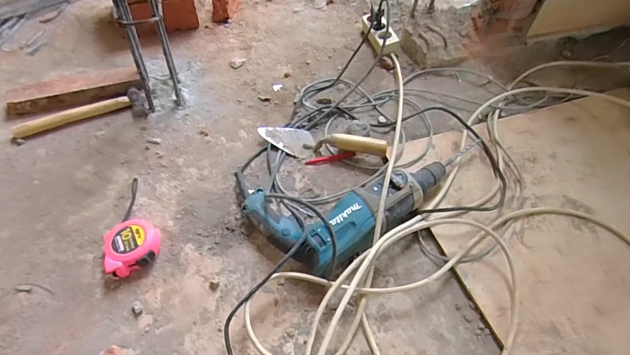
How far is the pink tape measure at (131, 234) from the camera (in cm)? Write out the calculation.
Edge pixels: (137, 178), (115, 278)
True size ~ 18.7 cm
Size in the image = sqrt((137 - 115)**2 + (278 - 178)**2) = 102 px
Focal length ~ 390 px
Depth = focal length * true size / size in the image = 390 * 18.7 / 102 = 71.5 cm
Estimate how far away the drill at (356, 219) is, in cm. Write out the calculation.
Edge pixels: (241, 206), (445, 175)
True size ~ 39.2 cm
Size in the image = sqrt((445 - 241)**2 + (206 - 175)**2) = 206 px
Depth = focal length * true size / size in the image = 390 * 39.2 / 206 = 74.2 cm
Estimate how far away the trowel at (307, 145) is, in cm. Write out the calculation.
Edge pixels: (259, 134), (387, 149)
True size ~ 28.5 cm
Size in the image = sqrt((387 - 259)**2 + (149 - 134)**2) = 129 px
Depth = focal length * true size / size in the image = 390 * 28.5 / 129 = 86.2 cm
